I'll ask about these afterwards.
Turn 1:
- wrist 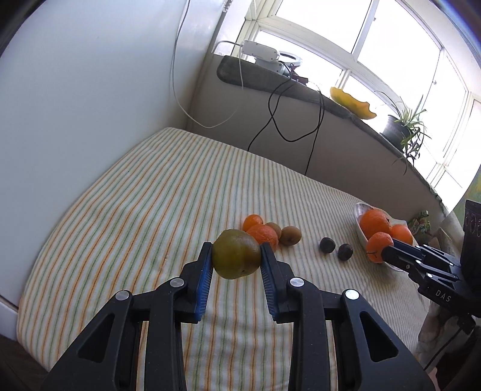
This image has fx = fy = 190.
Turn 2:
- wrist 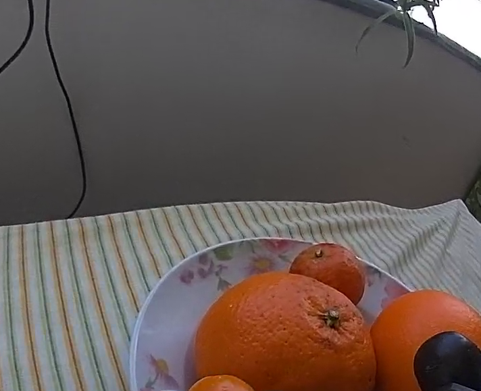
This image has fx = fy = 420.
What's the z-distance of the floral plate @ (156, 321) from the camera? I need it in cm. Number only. 16.2
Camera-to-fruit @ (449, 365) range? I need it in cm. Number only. 10.7
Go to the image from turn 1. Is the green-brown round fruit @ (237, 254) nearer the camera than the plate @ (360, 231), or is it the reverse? green-brown round fruit
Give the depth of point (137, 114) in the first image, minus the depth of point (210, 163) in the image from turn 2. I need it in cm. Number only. -26.2
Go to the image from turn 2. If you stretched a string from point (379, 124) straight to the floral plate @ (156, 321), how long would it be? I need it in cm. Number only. 51.3
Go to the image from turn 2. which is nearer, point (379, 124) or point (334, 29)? point (334, 29)
